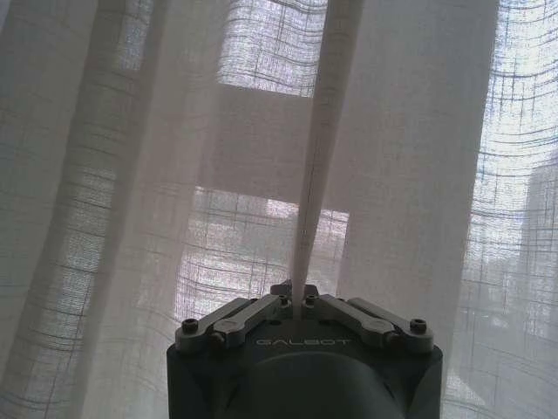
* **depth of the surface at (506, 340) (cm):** 23
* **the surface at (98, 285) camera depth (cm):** 21
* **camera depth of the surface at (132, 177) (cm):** 23
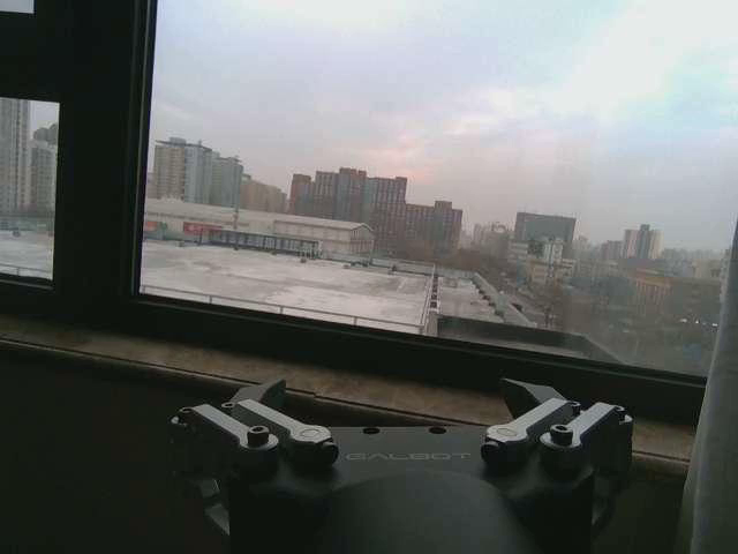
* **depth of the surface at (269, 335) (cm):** 57
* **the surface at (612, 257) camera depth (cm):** 54
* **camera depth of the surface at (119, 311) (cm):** 61
